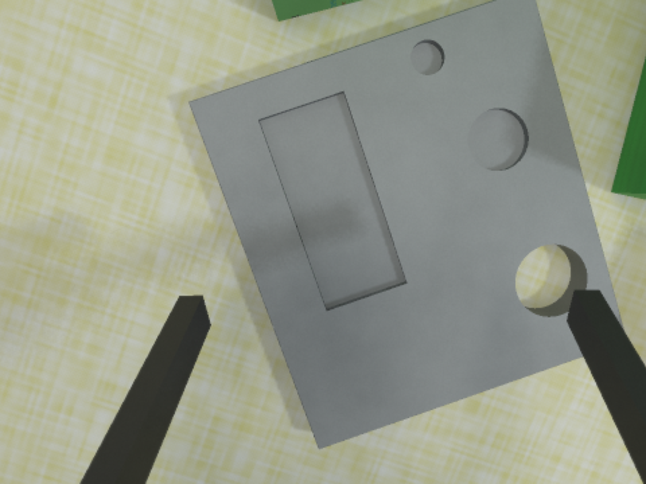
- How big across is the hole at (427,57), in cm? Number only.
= 1.3
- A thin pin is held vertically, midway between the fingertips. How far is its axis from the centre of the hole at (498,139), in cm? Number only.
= 6.9
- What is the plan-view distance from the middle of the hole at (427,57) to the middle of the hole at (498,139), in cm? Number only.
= 4.0
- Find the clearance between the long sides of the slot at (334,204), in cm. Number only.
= 3.3
